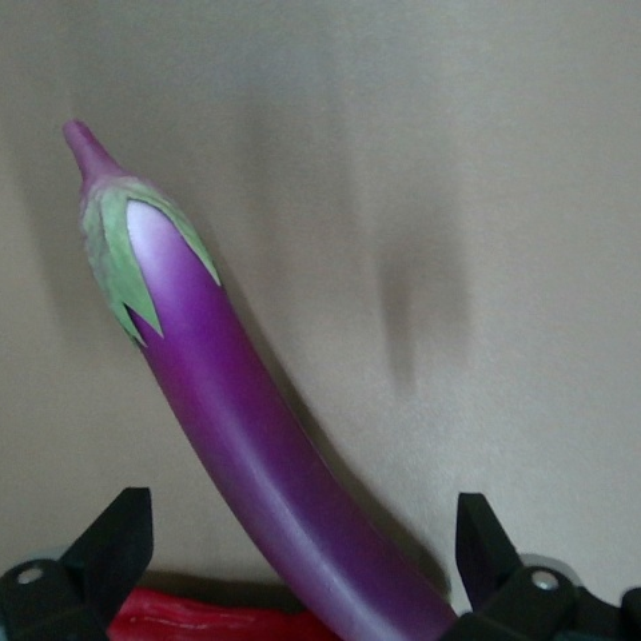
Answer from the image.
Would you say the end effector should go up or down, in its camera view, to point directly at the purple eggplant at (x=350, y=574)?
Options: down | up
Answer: down
